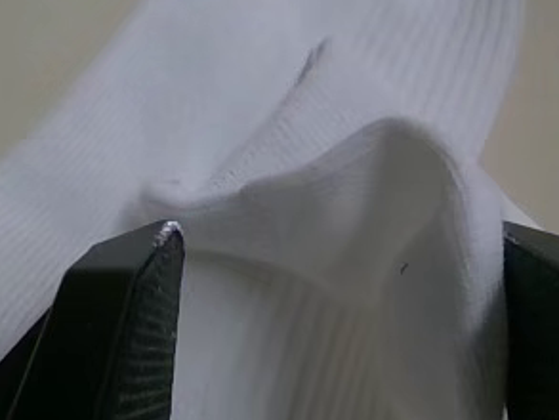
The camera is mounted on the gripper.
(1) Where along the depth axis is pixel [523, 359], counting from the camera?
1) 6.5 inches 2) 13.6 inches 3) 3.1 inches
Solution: 3) 3.1 inches
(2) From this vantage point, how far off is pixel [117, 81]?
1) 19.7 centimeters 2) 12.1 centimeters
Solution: 2) 12.1 centimeters
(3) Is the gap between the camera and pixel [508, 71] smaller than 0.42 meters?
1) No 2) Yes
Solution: 2) Yes
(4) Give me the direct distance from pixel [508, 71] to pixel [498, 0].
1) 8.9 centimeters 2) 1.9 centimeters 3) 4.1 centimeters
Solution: 2) 1.9 centimeters
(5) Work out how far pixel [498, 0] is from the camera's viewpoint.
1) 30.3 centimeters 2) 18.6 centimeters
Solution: 2) 18.6 centimeters
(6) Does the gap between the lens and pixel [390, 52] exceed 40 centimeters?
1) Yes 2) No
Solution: 2) No
